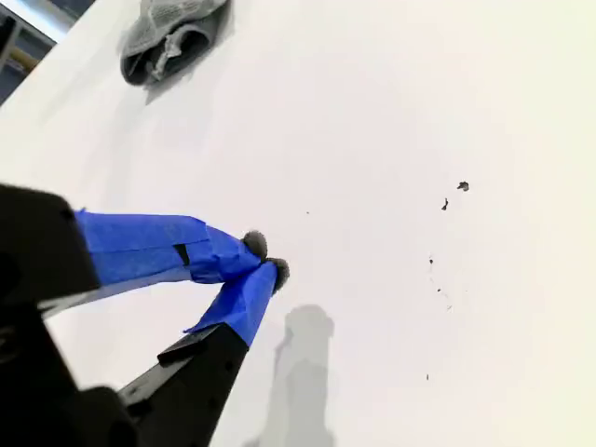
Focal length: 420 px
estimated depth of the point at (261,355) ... 16.5 cm
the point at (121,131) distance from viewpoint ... 34.1 cm
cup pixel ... Cup not visible
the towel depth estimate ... 30.6 cm
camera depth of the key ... No key in this image
